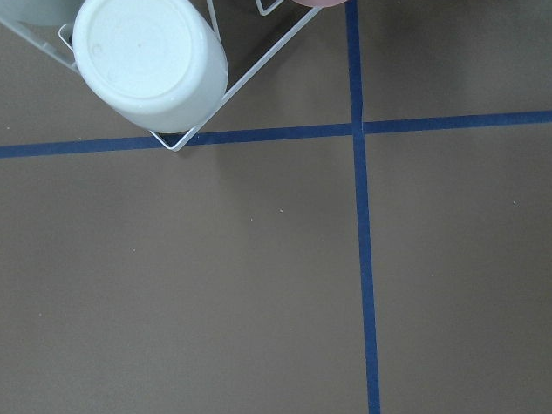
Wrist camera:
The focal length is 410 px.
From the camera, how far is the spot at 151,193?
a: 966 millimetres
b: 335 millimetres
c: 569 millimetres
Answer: b
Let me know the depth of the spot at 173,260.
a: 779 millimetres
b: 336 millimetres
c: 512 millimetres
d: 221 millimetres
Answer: b
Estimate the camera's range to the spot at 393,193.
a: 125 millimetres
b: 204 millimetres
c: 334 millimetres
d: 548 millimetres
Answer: c
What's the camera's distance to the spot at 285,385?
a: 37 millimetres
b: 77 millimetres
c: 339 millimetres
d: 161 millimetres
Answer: c
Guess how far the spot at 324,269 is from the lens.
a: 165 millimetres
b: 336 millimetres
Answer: b
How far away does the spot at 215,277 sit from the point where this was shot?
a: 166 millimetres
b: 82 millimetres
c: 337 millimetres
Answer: c
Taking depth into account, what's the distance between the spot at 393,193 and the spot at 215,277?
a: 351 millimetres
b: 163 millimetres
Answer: b
